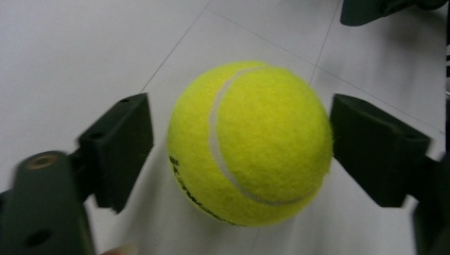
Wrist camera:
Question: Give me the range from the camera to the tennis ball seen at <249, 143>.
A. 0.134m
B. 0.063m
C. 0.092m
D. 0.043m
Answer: B

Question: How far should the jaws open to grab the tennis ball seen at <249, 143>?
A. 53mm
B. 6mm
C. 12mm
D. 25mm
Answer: A

